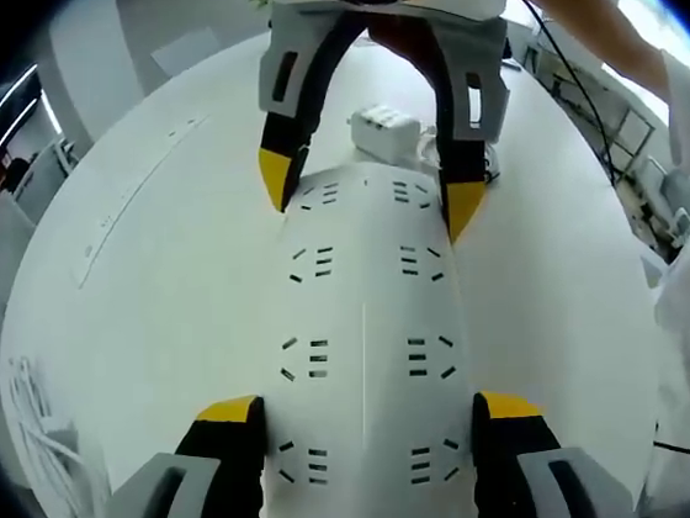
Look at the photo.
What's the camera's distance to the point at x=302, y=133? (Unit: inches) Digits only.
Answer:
4.9
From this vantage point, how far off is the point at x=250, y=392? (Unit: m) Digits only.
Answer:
0.119
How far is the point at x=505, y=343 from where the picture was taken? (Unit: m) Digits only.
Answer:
0.122
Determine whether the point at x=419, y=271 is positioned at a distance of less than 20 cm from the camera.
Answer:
Yes.
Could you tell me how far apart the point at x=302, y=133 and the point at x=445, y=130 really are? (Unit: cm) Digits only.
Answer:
7.1
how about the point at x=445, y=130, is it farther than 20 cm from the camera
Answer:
No.
